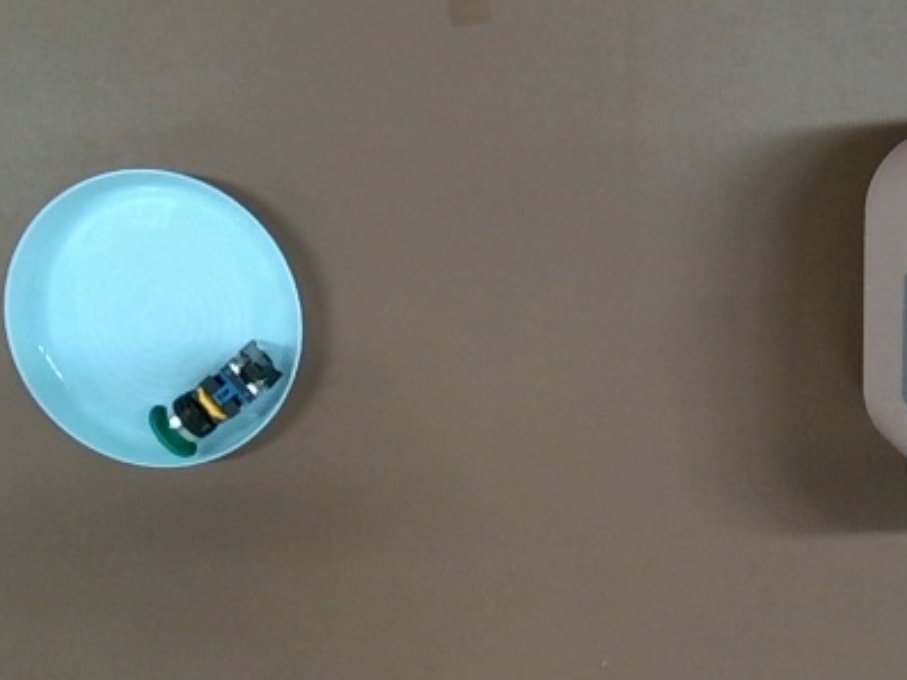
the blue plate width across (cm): 18.6
